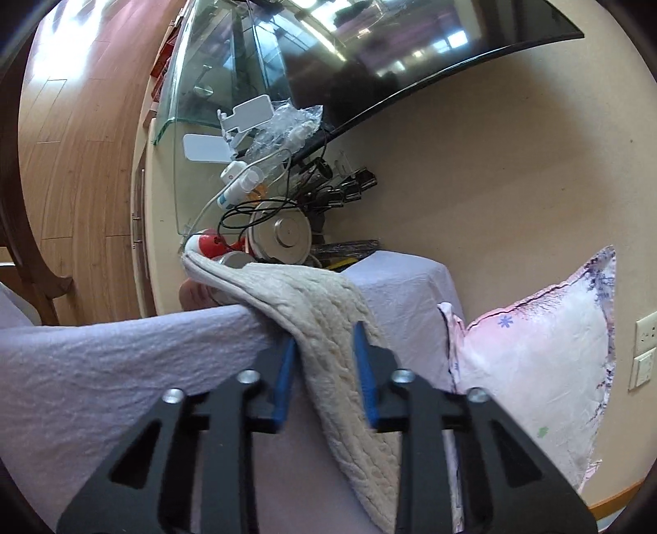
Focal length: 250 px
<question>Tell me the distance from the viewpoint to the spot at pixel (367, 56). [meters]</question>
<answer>0.374 meters or so.</answer>
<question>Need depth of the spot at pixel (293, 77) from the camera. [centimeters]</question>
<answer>Approximately 47.6 centimeters.</answer>
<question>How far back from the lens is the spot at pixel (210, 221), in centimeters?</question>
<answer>Roughly 42.3 centimeters from the viewpoint.</answer>
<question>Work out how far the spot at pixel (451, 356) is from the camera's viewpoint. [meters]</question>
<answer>Depth: 0.327 meters.</answer>
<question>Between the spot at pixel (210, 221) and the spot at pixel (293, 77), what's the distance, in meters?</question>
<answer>I'd say 0.394 meters.</answer>
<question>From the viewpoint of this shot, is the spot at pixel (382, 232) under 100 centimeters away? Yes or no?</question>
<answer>Yes</answer>
